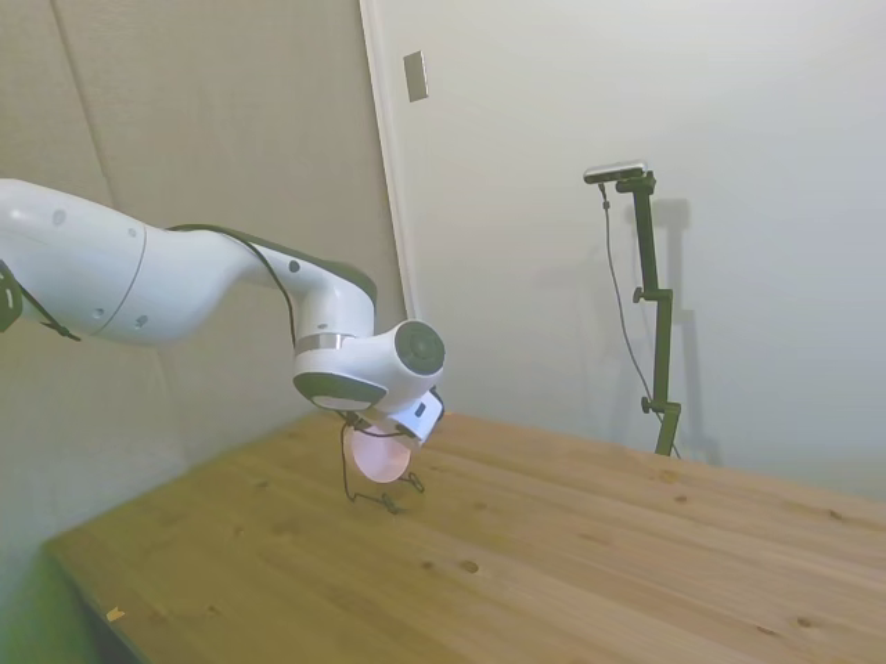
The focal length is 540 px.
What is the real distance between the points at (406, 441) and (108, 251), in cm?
49.8
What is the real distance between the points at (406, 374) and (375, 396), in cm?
5.2
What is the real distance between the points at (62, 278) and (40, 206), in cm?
5.5
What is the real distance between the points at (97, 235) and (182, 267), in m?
0.07
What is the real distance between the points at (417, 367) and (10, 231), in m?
0.38
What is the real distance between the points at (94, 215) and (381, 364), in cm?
30.8
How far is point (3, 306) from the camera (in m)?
0.37
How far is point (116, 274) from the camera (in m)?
0.43
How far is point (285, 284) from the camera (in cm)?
63.8
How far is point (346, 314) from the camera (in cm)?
64.8
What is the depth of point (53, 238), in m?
0.41
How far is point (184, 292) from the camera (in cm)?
48.0
